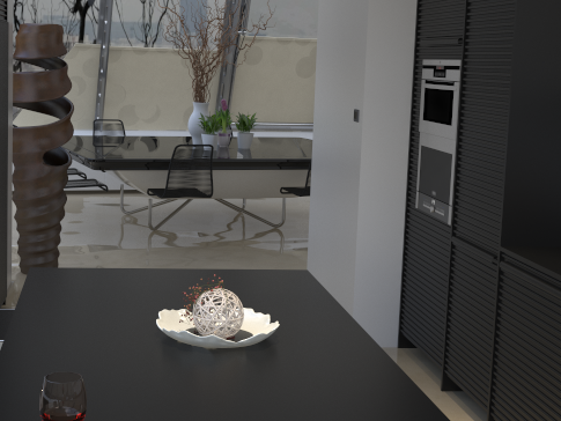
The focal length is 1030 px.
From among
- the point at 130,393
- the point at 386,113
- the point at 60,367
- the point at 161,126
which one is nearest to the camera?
the point at 130,393

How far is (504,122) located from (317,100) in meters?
2.74

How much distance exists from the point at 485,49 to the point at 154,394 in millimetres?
2930

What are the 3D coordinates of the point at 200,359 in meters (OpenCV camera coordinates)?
(-0.20, 0.38, 2.61)

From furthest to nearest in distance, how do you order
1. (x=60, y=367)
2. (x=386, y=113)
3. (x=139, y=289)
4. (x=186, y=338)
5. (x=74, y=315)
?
(x=386, y=113) > (x=139, y=289) > (x=74, y=315) > (x=186, y=338) > (x=60, y=367)

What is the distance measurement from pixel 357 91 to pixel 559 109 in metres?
1.64

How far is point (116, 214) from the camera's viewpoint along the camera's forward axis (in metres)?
10.5

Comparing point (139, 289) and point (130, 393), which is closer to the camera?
point (130, 393)

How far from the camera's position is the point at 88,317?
2.96 meters

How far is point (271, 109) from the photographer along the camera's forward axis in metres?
13.1

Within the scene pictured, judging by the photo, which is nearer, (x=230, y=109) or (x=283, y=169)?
(x=283, y=169)

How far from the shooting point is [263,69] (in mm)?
12808

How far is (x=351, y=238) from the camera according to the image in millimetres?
5984

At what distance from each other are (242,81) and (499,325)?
8659 millimetres

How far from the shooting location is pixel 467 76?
4.93 m

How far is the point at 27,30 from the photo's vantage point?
719 centimetres

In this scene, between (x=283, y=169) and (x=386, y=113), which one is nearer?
(x=386, y=113)

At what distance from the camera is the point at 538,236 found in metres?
4.50

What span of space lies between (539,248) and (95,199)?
7761 mm

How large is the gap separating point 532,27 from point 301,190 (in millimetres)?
5168

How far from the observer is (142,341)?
2.74 metres

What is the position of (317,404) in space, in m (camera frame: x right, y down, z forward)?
(0.08, 0.43, 2.30)

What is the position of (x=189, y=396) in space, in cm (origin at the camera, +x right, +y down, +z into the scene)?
(-21, 42, 232)
